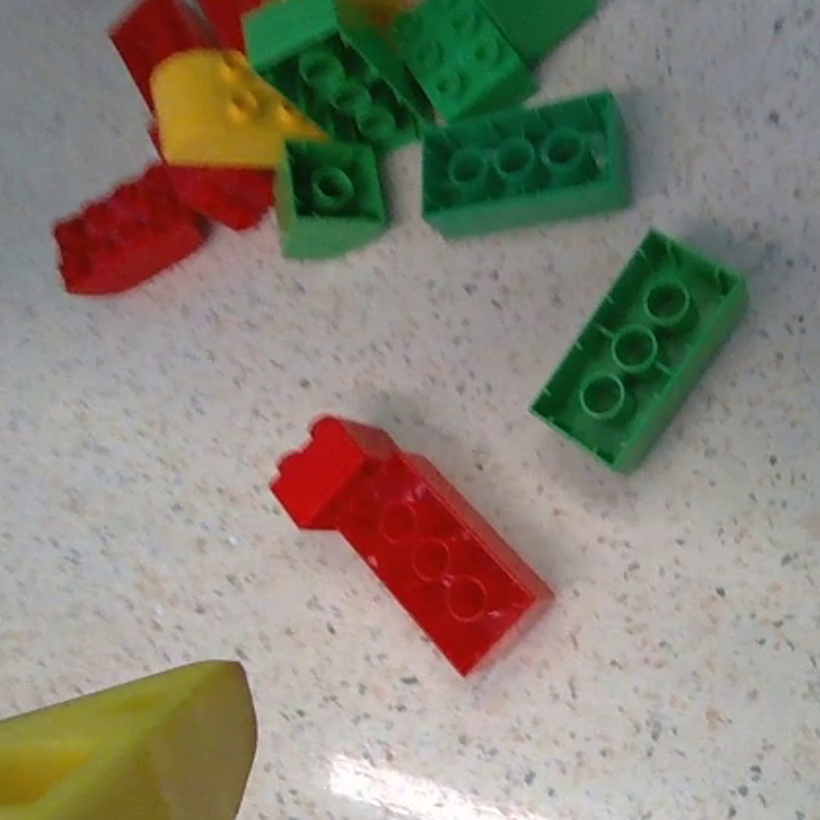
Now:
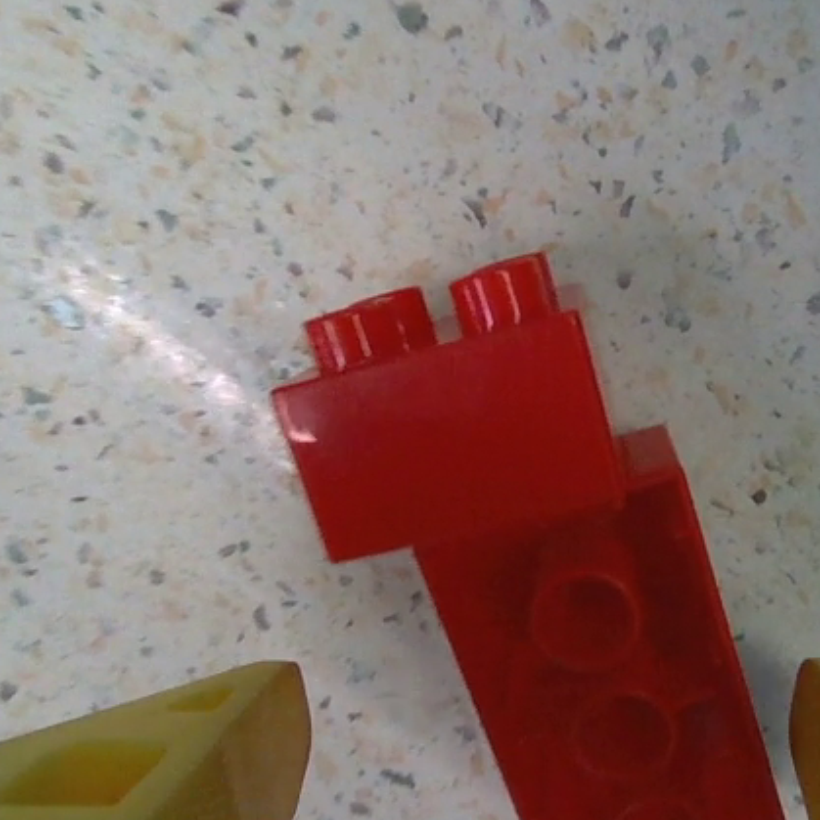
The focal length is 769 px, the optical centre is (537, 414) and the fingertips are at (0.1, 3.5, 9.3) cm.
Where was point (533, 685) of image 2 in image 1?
[392, 557]
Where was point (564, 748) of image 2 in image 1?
[414, 577]
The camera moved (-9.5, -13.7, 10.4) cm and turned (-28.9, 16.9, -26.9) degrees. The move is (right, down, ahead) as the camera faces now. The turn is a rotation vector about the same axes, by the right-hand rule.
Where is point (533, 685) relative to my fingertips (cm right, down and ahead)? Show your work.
Match in image 1: (392, 557)
Lens distortion: small
Without the rotation = (392, 557) rotated by (28.9, -16.9, 26.9) degrees = (162, 3)
Shift in y = 3 − 685 = -682 px
Pixels from centre = 3 − 414 = -411 px
Depth = (focal length × move down − pixels from centre × move ahead) ÷ shift = (769 × (-13.7) − (-411) × 10.4) ÷ (-682) = (-10535.3 − (-4274.4)) ÷ (-682) = -6260.9 ÷ (-682) = 9.2 cm
Right of the camera = (x − centre x) × depth ÷ focal length = (533 − 537) × 9.2 ÷ 769 = 0.0 cm
Down from the camera = (y − centre y) × depth ÷ focal length = (685 − 414) × 9.2 ÷ 769 = 3.2 cm
From the fingertips = (right, down, depth) − fingertips = (0.0, 3.2, 9.2) − (0.1, 3.5, 9.3) = (-0.1, -0.3, -0.1) cm
Would closing now pinch that exact spot? yes
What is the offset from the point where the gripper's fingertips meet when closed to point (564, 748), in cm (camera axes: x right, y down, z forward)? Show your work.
Match in image 1: (414, 577)
Lens distortion: small
Without the rotation = (414, 577) rotated by (28.9, -16.9, 26.9) degrees = (182, 40)
Shift in y = 40 − 748 = -708 px
Pixels from centre = 40 − 414 = -374 px
Depth = (focal length × move down − pixels from centre × move ahead) ÷ shift = (769 × (-13.7) − (-374) × 10.4) ÷ (-708) = (-10535.3 − (-3889.6)) ÷ (-708) = -6645.7 ÷ (-708) = 9.4 cm
Right of the camera = (x − centre x) × depth ÷ focal length = (564 − 537) × 9.4 ÷ 769 = 0.3 cm
Down from the camera = (y − centre y) × depth ÷ focal length = (748 − 414) × 9.4 ÷ 769 = 4.1 cm
From the fingertips = (right, down, depth) − fingertips = (0.3, 4.1, 9.4) − (0.1, 3.5, 9.3) = (0.2, 0.6, 0.1) cm
Would closing now pinch that exact spot? yes
